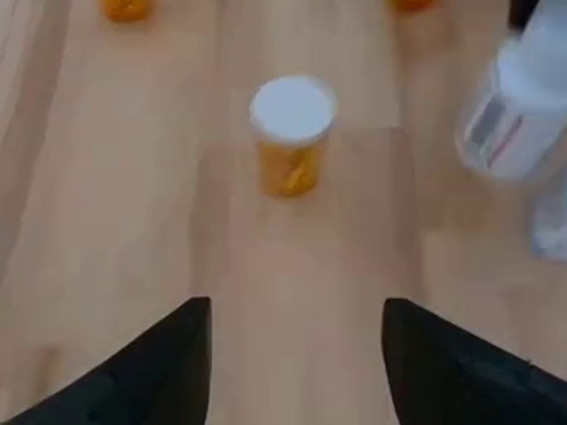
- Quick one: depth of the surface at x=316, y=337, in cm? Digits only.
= 30.7
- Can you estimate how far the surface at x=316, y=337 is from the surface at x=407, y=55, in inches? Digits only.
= 8.9
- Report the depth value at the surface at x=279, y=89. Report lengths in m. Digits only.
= 0.305
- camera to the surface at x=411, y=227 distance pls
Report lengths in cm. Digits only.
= 34.2
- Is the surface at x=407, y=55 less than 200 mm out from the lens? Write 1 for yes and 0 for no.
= 0
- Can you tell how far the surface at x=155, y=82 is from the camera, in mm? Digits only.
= 392
